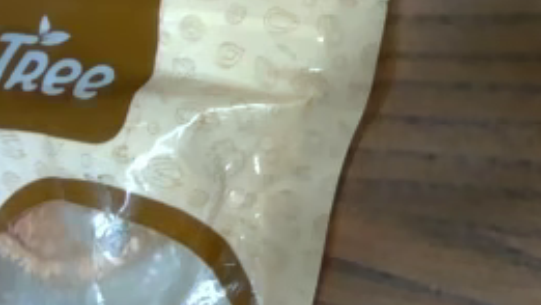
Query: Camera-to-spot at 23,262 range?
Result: It's about 14.9 cm away.
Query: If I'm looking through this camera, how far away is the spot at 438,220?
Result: 13.7 cm or so.
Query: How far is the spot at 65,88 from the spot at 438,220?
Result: About 7.9 cm.
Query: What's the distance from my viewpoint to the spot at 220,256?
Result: The spot at 220,256 sits about 13.8 cm away.
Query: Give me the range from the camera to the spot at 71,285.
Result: Depth: 14.5 cm.
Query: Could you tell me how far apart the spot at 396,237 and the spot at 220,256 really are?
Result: I'd say 3.7 cm.
